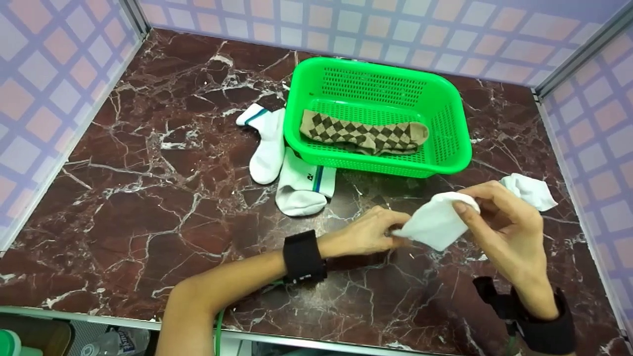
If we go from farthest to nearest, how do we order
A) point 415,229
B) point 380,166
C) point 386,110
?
point 386,110, point 380,166, point 415,229

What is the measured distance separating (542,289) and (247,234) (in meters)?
0.438

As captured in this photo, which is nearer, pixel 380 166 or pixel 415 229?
pixel 415 229

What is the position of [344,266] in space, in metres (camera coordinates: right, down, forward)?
(0.048, 0.156, 0.486)

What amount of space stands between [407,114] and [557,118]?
48.4cm

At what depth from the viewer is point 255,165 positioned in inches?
21.46

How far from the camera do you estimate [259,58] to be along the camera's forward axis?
28.06 inches

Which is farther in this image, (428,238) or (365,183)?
(365,183)

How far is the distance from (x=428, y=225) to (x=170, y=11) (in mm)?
859

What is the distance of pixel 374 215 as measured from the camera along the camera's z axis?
1.333ft

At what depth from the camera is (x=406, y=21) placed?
675mm

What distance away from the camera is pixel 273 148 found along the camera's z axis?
0.554 meters

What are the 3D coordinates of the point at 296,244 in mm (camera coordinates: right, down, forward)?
(-34, 93, 390)

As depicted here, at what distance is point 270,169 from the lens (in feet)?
1.754

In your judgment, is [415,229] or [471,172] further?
[471,172]

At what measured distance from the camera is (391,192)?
1.865 ft

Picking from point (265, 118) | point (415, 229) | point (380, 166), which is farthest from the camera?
point (265, 118)

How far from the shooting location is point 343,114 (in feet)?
2.134

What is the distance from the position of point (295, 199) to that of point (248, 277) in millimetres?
186

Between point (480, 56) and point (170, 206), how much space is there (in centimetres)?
88.1

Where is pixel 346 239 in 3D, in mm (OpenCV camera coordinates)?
(42, 84, 391)

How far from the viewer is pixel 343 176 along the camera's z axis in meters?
0.573

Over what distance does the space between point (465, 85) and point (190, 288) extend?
32.92 inches
